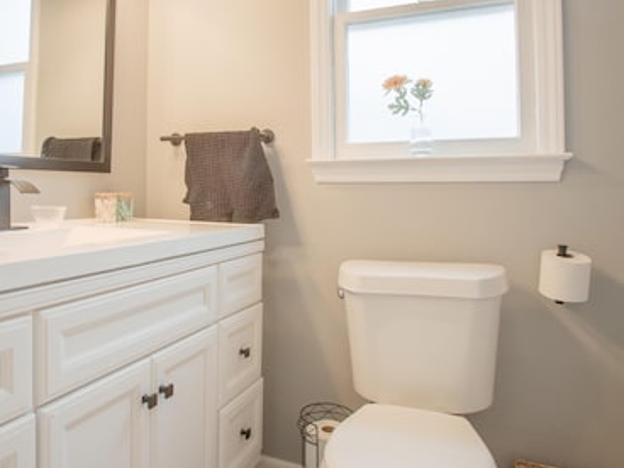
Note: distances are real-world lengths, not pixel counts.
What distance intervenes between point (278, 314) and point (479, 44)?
1161 millimetres

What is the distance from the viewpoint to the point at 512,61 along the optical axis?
1.58 metres

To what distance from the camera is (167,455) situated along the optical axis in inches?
44.6

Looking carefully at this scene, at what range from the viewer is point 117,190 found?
5.68ft

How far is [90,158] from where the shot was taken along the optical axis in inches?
61.9

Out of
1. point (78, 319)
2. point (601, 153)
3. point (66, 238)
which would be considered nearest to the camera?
point (78, 319)

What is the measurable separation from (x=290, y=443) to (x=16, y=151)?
140 cm

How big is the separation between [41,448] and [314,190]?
46.0 inches

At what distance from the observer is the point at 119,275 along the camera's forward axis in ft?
3.03

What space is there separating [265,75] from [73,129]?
736mm

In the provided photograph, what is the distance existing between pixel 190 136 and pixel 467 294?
3.54ft

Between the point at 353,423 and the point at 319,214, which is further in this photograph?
the point at 319,214

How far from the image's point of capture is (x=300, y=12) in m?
1.66

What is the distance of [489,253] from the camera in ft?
5.21

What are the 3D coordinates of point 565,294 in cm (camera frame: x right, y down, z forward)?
(65, 15, 139)

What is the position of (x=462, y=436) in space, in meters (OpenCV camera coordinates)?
(0.35, 0.49, 1.29)

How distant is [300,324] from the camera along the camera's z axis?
1.75 metres

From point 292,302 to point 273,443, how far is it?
0.53 metres

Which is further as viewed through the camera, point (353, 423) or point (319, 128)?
point (319, 128)

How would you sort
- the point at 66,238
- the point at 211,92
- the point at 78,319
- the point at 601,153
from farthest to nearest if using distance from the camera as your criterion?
the point at 211,92, the point at 601,153, the point at 66,238, the point at 78,319

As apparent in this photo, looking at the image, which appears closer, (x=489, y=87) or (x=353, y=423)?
(x=353, y=423)

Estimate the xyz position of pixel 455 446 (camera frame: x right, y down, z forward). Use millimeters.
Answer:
(319, 491, 1232)

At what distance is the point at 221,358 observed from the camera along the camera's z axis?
137 centimetres
